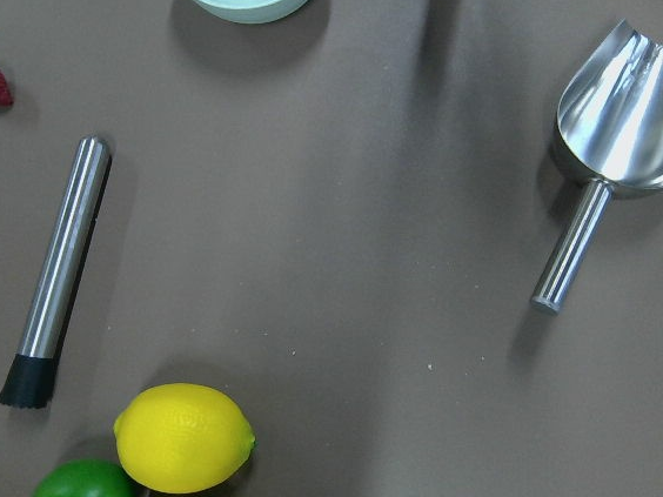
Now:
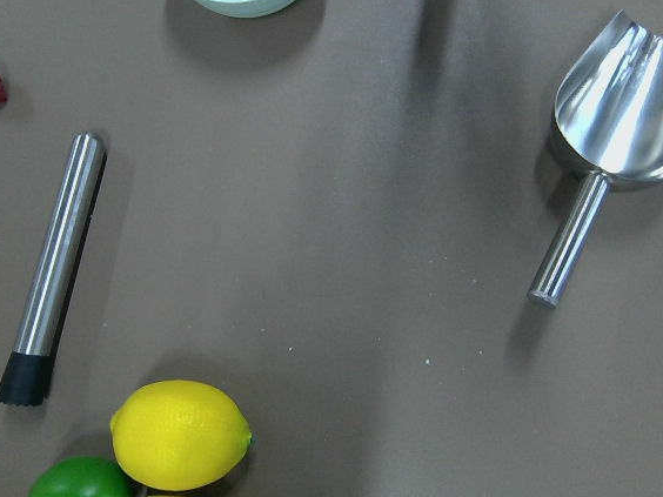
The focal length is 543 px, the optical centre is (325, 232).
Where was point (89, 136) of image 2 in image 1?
[95, 140]
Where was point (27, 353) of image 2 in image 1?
[31, 355]
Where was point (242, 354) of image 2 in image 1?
[245, 357]
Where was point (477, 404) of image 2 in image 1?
[479, 409]
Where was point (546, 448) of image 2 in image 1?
[547, 453]
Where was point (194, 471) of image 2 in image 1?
[197, 474]
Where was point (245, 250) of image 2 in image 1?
[248, 255]
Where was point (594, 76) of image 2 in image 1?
[596, 85]
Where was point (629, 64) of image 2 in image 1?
[631, 72]
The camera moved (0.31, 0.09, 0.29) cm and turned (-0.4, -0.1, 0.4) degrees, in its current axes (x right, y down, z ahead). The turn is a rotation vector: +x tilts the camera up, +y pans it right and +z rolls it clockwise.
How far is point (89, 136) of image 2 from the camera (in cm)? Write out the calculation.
In image 1: (95, 140)
Lens distortion: small
With the camera's turn undone = (95, 140) rotated by (0.4, 0.1, -0.4) degrees = (95, 138)
Disparity in x = 95 - 89 = 6 px, too small to triangulate
Depth by eye ≈ 41.9 cm
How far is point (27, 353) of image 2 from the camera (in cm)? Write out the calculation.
In image 1: (31, 355)
Lens distortion: small
With the camera's turn undone = (31, 355) rotated by (0.4, 0.1, -0.4) degrees = (34, 353)
Disparity in x = 34 - 27 = 7 px, too small to triangulate
Depth by eye ≈ 38.6 cm
